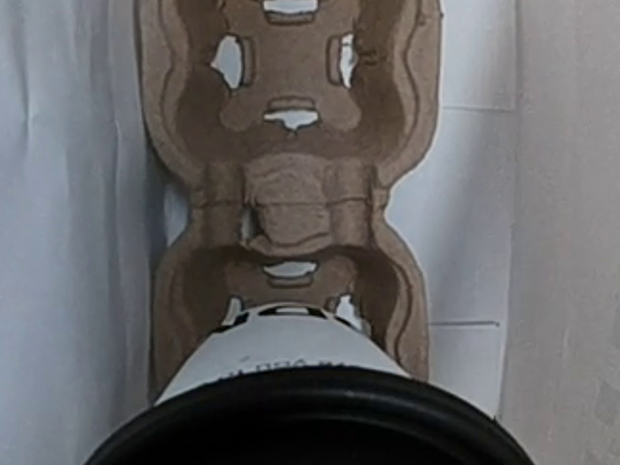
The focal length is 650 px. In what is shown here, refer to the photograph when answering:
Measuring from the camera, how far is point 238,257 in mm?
251

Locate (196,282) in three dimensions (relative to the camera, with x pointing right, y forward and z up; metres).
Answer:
(-0.044, 0.250, -0.019)

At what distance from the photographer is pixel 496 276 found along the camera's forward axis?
11.56 inches

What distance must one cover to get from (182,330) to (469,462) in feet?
0.58

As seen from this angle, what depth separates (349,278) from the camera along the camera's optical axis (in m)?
0.25

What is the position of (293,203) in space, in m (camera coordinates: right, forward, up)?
(-0.006, 0.239, 0.011)

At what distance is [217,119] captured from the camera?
9.92 inches

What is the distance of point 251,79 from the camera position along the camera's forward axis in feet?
0.83

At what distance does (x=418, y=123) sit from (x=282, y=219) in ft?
0.20

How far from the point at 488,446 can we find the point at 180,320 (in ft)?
0.58

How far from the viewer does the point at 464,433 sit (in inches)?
3.54

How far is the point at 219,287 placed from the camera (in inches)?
10.03

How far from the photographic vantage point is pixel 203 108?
0.25 m

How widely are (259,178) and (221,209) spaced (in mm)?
20

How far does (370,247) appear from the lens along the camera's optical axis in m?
0.24

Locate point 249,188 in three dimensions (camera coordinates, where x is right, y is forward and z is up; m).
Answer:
(-0.022, 0.240, 0.016)
